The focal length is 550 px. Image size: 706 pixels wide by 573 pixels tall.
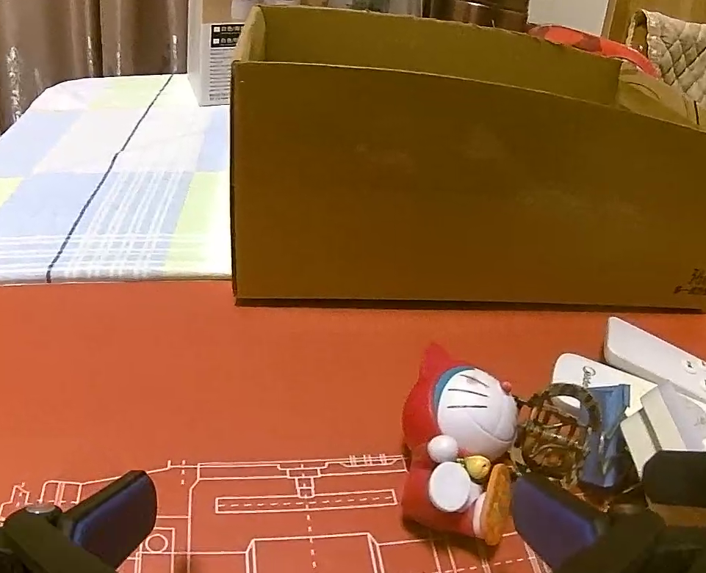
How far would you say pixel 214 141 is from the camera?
0.471 m

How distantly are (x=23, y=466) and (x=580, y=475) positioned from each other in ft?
0.756

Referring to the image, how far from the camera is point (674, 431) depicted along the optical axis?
17.6 cm

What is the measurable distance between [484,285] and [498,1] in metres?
0.403

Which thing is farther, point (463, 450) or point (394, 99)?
point (394, 99)

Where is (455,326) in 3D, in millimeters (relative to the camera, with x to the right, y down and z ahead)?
(56, 22, 299)

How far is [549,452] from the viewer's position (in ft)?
0.637

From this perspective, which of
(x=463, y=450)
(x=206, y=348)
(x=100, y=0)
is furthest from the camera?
(x=100, y=0)

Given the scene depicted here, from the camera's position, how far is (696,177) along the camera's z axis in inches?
10.73

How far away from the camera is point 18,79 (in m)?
1.278

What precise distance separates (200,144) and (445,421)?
1.201 ft

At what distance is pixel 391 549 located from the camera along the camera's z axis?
0.184 metres

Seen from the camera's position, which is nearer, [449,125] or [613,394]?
[613,394]

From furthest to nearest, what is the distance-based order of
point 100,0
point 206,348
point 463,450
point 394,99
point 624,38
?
point 100,0, point 624,38, point 206,348, point 394,99, point 463,450

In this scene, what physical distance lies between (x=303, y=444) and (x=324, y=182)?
120 millimetres

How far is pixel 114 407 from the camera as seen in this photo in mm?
224

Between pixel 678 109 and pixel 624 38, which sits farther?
pixel 624 38

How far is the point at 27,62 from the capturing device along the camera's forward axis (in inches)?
49.51

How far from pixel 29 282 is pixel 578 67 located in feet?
1.525

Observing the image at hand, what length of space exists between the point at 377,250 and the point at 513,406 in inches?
4.59

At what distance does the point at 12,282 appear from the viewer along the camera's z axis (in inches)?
11.39

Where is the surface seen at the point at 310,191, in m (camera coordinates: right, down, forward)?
(-0.020, -0.045, 0.257)

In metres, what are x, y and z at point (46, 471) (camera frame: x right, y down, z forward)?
(-0.125, 0.073, 0.190)
